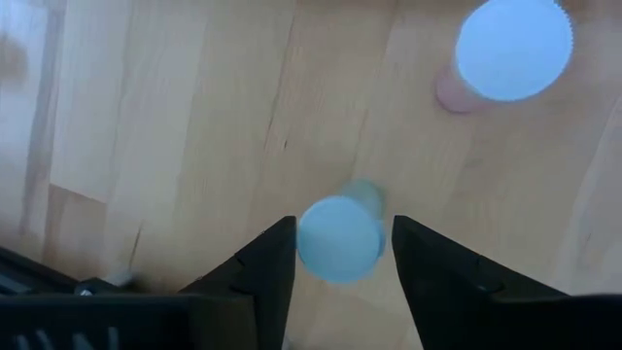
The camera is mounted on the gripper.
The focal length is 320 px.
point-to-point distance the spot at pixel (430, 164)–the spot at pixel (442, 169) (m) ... 0.006
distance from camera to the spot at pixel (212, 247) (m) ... 0.179
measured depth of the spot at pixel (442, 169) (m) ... 0.142
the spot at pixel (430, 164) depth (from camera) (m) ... 0.143
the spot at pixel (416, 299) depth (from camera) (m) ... 0.084
